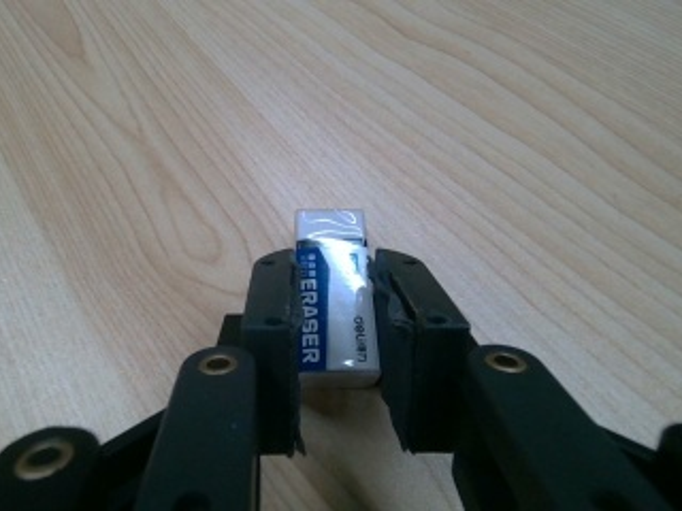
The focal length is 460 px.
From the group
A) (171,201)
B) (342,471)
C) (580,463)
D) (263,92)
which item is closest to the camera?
(580,463)

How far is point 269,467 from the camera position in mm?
96

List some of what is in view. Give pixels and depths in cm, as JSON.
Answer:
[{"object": "small white eraser", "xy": [335, 309], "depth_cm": 8.6}]

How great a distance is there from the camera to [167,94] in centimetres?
15.4

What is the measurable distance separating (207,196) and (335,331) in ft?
0.225

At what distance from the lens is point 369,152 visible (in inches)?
5.78

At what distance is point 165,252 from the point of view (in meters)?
0.121

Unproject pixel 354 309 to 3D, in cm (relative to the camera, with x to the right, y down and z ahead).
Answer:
(0.2, 1.0, 8.7)

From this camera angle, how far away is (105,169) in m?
0.135

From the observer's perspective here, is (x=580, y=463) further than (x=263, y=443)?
No

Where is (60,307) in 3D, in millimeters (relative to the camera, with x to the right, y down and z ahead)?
(-71, 13, 110)

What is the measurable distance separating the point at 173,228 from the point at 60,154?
4.8cm

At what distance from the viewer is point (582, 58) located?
181 millimetres

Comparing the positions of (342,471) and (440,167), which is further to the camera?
(440,167)

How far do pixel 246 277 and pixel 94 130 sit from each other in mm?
75

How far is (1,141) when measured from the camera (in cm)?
13.7

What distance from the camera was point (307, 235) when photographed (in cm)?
9.4

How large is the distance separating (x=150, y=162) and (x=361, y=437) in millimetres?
99
